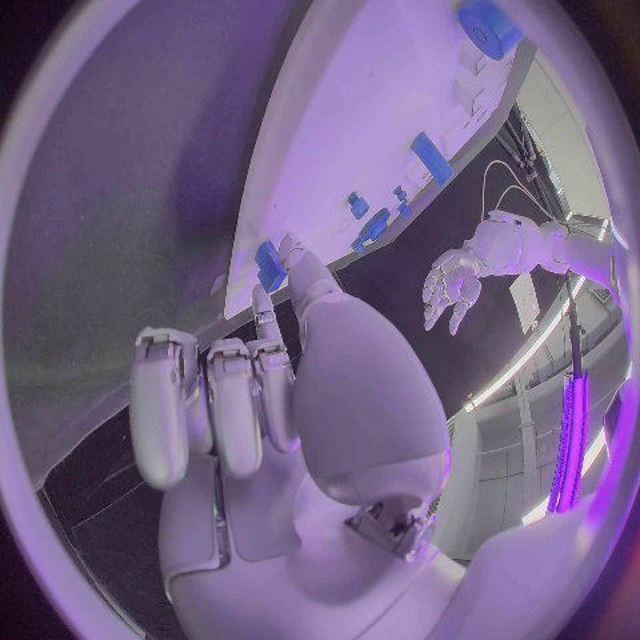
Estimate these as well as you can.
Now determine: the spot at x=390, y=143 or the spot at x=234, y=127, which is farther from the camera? The spot at x=390, y=143.
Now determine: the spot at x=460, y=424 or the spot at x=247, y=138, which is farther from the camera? The spot at x=460, y=424.
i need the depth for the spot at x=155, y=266 ~0.075 meters.
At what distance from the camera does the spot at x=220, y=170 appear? ~0.066 meters.
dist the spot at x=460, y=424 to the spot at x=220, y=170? ~2.544 meters.
